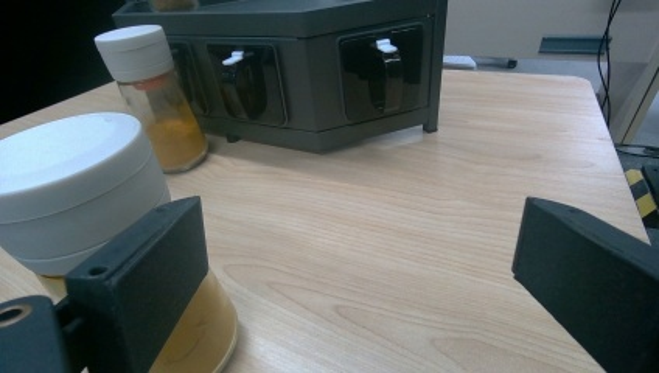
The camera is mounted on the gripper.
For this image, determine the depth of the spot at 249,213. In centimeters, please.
31.9
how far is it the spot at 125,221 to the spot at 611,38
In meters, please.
1.632
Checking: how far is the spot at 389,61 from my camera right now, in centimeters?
32.2
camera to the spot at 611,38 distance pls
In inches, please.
47.6
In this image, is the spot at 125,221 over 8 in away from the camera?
no
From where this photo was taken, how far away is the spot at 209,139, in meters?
0.459
